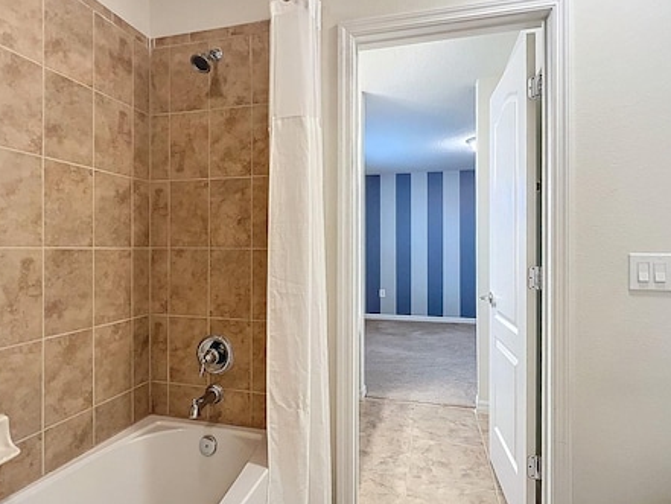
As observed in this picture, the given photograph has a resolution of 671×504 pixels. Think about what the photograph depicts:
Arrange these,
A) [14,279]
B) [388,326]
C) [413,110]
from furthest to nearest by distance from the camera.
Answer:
[388,326] > [413,110] > [14,279]

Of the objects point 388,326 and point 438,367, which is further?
point 388,326

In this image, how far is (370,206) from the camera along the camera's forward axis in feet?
22.5

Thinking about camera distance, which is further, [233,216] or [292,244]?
[233,216]

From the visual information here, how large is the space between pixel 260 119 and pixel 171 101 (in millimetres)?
456

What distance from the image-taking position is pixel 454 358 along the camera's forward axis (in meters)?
4.52

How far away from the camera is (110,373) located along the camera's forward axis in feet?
5.23

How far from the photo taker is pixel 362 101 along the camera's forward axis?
328 centimetres

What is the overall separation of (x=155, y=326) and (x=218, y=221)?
22.7 inches

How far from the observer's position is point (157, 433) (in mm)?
1670

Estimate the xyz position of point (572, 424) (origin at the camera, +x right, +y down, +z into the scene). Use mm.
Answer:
(822, 599, 1415)

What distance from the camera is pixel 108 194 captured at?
1568mm

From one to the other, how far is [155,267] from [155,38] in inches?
41.8

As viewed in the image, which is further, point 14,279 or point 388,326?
point 388,326

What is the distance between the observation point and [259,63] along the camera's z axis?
1681 millimetres

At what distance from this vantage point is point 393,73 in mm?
2874

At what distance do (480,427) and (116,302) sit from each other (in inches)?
96.7

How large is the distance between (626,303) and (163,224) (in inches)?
72.5

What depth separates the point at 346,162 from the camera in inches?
62.5

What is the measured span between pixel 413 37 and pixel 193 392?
177 cm

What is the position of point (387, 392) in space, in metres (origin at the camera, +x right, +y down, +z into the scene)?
(0.44, 1.22, 3.48)

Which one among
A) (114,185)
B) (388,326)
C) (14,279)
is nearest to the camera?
(14,279)

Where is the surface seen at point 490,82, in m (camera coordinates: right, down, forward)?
(1.14, -1.25, 2.96)
